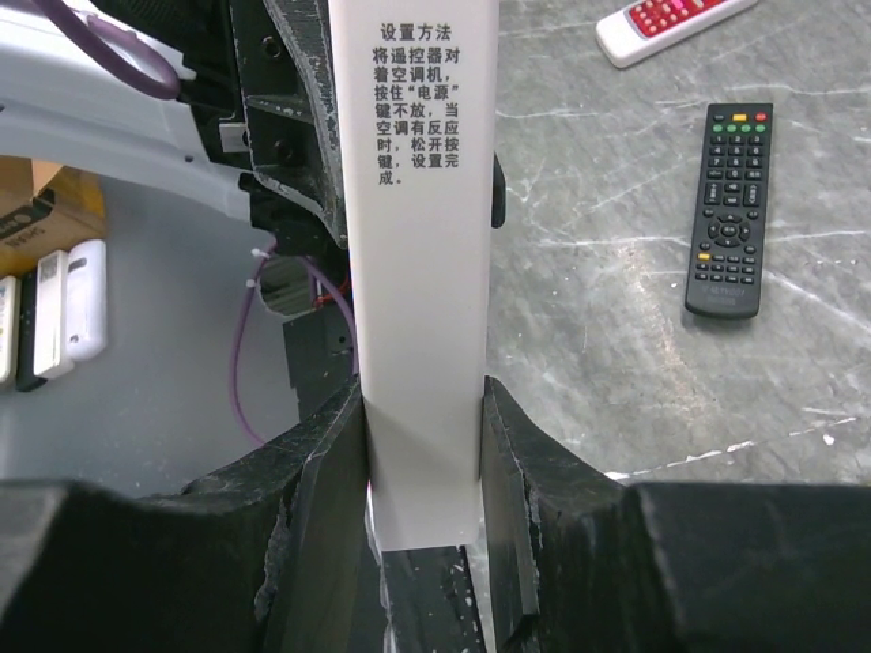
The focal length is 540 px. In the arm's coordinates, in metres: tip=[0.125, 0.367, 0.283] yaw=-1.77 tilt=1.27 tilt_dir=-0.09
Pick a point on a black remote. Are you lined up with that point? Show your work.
Black remote: pixel (724, 285)
Spot straight below the gripper: (426, 389)
Error right in the picture ≈ 0.128 m
Error up in the picture ≈ 0.125 m
Picture right, in the arm's axes = (cos(yaw), sin(yaw)) = (cos(-1.77), sin(-1.77)) = (-0.198, -0.980)
Picture up, in the arm's axes = (-sin(yaw), cos(yaw)) = (0.980, -0.198)
Move = error right * picture right + error up * picture up = 0.128 * (-0.198, -0.980) + 0.125 * (0.980, -0.198) = (0.097, -0.150) m
Target = tip + move = (0.125, 0.367) + (0.097, -0.150) = (0.222, 0.217) m
Distance to move = sqrt(0.097^2 + (-0.150)^2) = 0.179 m
Lined up (within 0.02 m)? 0.179 >= 0.02, so no
